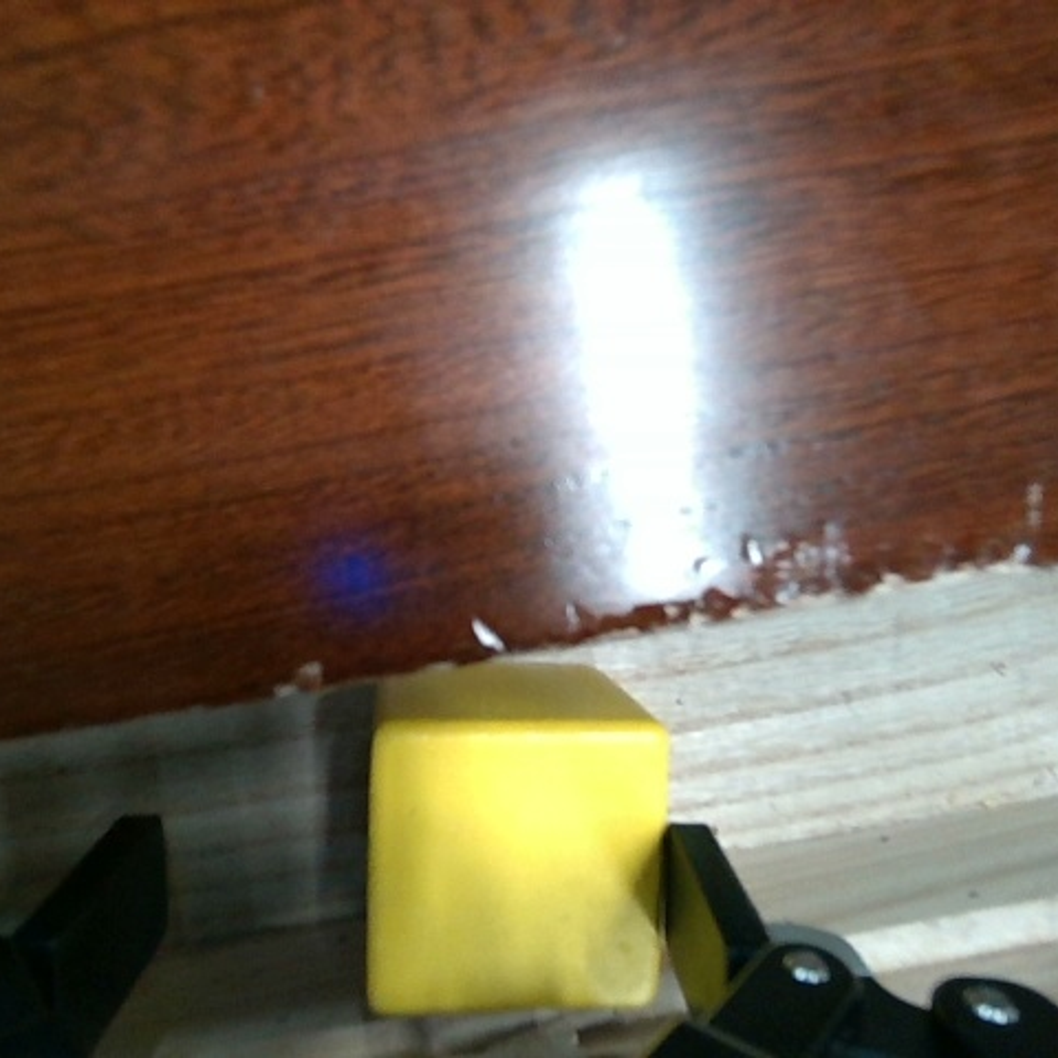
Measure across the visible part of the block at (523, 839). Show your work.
Physical size ≈ 4.8 cm
Endpoints: (372, 836), (661, 842)
Apparent size = √((661 − 372)² + (842 − 836)²) = 289 px
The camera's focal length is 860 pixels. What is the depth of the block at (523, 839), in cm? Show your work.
Distance = focal length × physical size / apparent size = 860 × 4.8 / 289 = 14.3 cm
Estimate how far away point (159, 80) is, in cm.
9.5
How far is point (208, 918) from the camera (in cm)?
18.5
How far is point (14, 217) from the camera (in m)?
0.095
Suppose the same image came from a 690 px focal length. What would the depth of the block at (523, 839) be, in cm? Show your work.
Distance = focal length × physical size / apparent size = 690 × 4.8 / 289 = 11.5 cm
